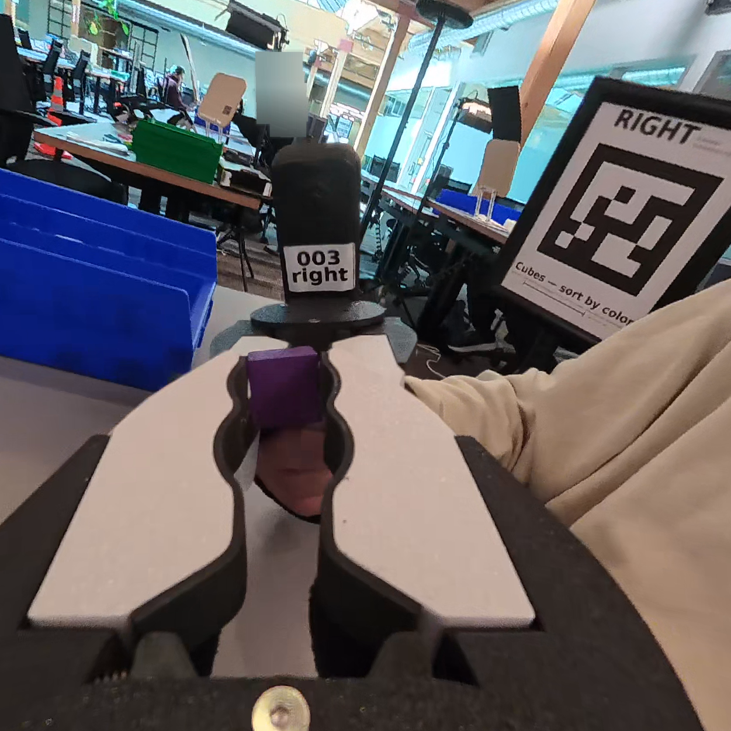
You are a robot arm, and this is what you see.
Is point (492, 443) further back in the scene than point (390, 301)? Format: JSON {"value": false}
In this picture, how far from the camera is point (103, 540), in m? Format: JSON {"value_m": 0.065}
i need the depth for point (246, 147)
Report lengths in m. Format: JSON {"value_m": 2.899}
